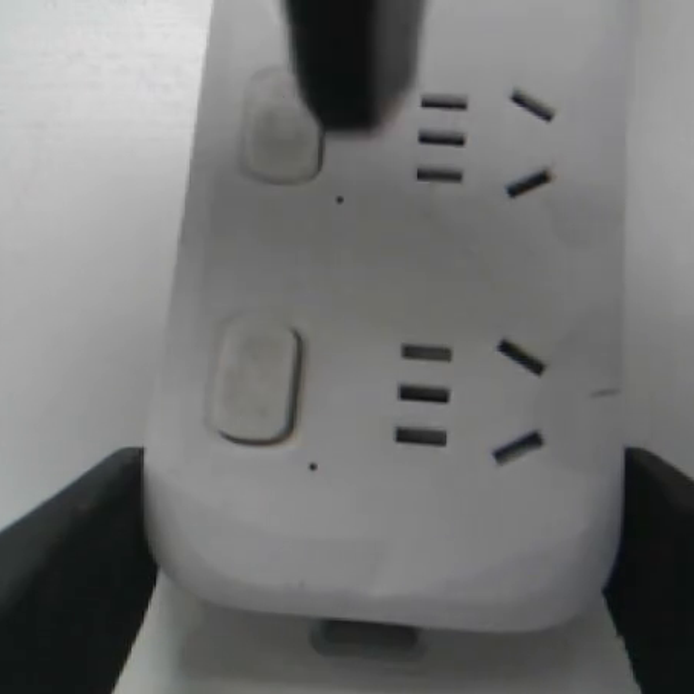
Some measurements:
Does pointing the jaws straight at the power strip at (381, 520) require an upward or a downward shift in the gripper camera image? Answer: up
